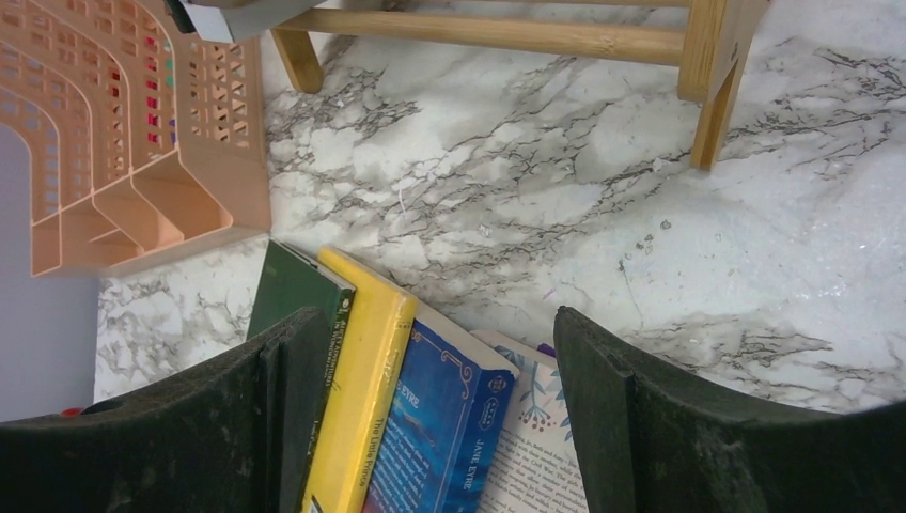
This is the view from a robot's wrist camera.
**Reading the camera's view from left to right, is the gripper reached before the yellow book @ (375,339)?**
No

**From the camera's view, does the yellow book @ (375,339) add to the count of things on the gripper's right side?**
No

